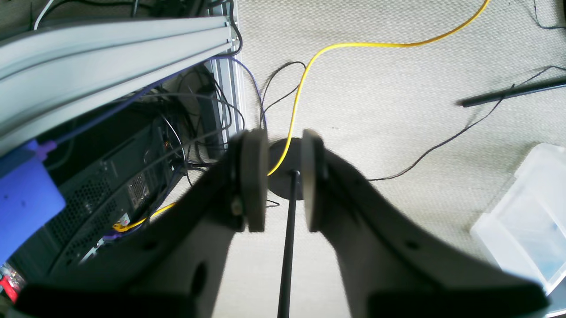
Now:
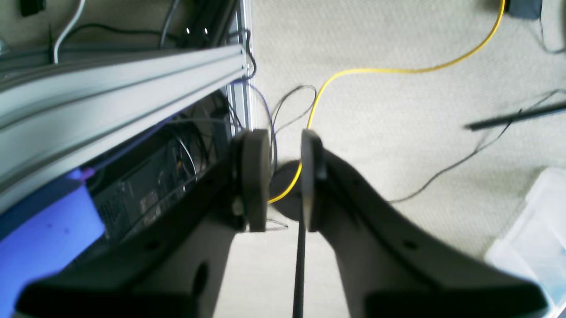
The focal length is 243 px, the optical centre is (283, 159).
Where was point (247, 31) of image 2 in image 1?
[231, 1]
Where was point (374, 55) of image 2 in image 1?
[366, 27]
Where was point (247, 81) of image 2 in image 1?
[233, 56]
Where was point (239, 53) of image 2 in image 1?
[223, 25]
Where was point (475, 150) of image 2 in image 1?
[466, 126]
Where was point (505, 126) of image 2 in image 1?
[497, 102]
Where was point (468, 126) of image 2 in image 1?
[460, 102]
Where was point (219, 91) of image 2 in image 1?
[203, 66]
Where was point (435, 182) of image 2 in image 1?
[426, 159]
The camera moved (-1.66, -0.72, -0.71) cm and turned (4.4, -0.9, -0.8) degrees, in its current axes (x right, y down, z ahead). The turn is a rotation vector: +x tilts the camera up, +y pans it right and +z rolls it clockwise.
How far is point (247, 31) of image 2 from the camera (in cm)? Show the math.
Match in image 1: (231, 1)
Lens distortion: small
Without the rotation = (231, 1) rotated by (-4.4, 0.9, 0.8) degrees = (239, 26)
Shift in x = 239 - 247 = -8 px, too small to triangulate
Estimated depth ≈ 54.1 cm
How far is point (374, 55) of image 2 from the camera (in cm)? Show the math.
Match in image 1: (366, 27)
Lens distortion: small
Without the rotation = (366, 27) rotated by (-4.4, 0.9, 0.8) degrees = (369, 51)
Shift in x = 369 - 374 = -5 px, too small to triangulate
Estimated depth ≈ 57.1 cm
